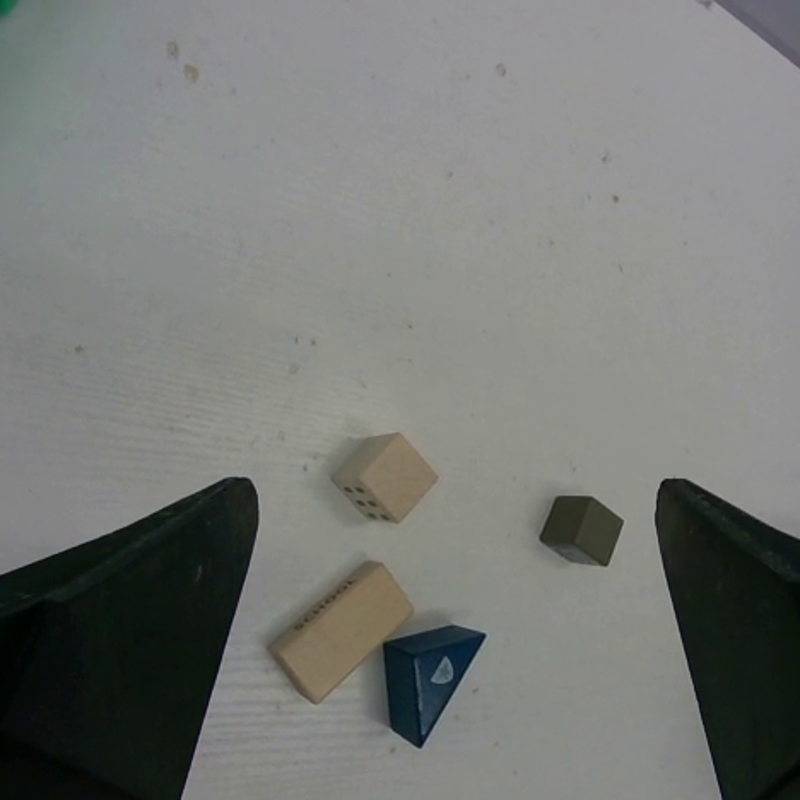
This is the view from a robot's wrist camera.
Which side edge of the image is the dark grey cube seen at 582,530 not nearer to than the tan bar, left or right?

left

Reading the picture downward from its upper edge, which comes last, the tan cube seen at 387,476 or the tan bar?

the tan bar

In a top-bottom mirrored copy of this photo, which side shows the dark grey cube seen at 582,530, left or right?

right

